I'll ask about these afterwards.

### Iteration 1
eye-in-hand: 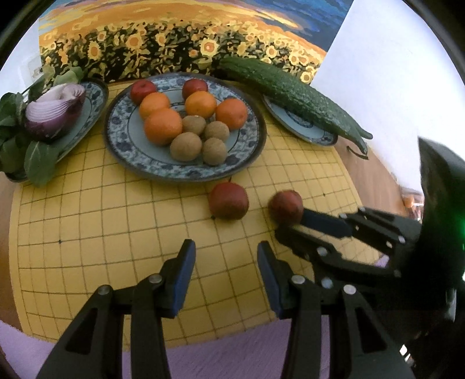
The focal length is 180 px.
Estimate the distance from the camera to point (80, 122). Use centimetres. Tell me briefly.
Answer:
The camera sees point (80, 122) at a depth of 14.2 cm.
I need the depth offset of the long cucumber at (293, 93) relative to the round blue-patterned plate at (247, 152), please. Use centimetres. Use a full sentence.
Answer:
In this image, the long cucumber at (293, 93) is behind the round blue-patterned plate at (247, 152) by roughly 2.9 cm.
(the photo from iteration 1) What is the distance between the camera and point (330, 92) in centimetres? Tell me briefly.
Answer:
The depth of point (330, 92) is 29.5 cm.
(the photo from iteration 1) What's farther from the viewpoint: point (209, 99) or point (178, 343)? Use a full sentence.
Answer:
Between point (209, 99) and point (178, 343), the one lying at greater depth is point (209, 99).

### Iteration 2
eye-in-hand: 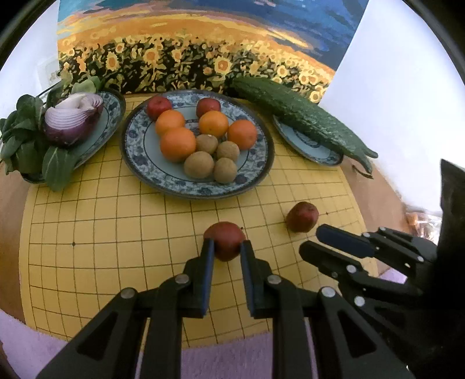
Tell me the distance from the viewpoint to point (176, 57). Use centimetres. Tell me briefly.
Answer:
The photo places point (176, 57) at a depth of 19.4 cm.
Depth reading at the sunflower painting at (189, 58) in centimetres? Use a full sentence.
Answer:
The range from the camera to the sunflower painting at (189, 58) is 20.0 cm.

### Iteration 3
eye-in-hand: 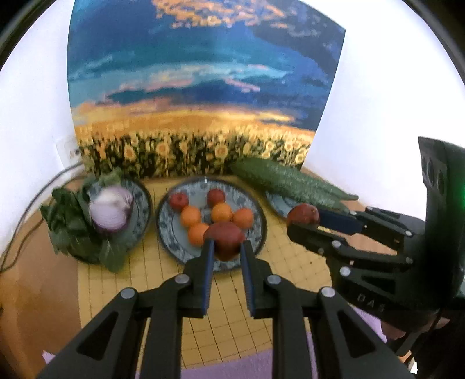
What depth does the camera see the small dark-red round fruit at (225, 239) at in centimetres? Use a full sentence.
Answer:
The small dark-red round fruit at (225, 239) sits 12.1 cm from the camera.
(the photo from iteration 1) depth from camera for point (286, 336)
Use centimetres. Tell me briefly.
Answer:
Point (286, 336) is at a depth of 11.2 cm.
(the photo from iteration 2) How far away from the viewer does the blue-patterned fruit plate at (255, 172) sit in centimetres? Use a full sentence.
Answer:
The blue-patterned fruit plate at (255, 172) is at a depth of 18.2 cm.
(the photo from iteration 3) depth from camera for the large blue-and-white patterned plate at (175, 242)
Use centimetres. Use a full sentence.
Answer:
Looking through the camera, the large blue-and-white patterned plate at (175, 242) is about 24.8 cm away.
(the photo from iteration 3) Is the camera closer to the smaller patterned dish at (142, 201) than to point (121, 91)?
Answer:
no
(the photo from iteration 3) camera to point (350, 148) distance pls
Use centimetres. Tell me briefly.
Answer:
Looking through the camera, point (350, 148) is about 35.3 cm away.
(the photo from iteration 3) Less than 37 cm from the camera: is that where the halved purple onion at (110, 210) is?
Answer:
yes
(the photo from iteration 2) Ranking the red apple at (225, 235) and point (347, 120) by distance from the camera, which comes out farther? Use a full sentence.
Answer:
Of the red apple at (225, 235) and point (347, 120), the more distant from the viewpoint is point (347, 120).
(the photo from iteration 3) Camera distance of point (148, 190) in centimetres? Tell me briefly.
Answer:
The camera's distance to point (148, 190) comes out to 31.0 cm.
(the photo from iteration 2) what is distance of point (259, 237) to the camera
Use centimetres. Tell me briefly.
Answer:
The camera sees point (259, 237) at a depth of 16.6 cm.
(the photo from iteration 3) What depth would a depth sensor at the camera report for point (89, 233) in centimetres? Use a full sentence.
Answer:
Seen from the camera, point (89, 233) lies at a depth of 17.3 cm.
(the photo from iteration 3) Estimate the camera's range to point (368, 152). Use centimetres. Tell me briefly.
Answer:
Point (368, 152) is at a depth of 32.8 cm.
